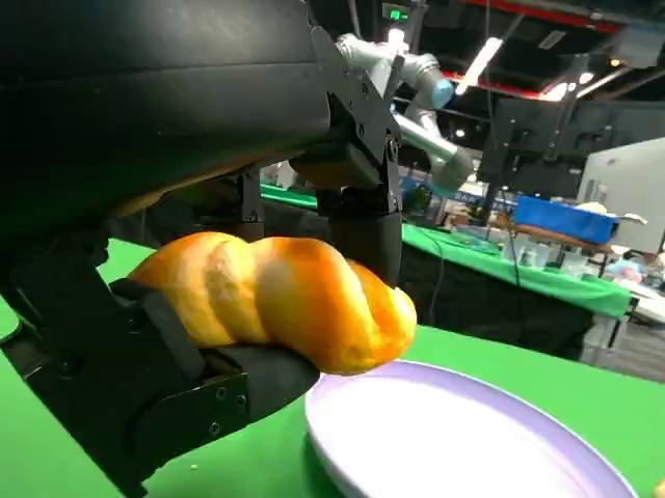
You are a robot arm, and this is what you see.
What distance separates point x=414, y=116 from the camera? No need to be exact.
188 cm
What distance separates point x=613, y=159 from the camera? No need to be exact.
146 cm
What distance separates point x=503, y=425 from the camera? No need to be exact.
31 cm
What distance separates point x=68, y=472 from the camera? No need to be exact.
19 cm
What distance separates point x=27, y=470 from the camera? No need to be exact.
19 cm
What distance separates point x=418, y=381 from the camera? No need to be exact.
34 cm
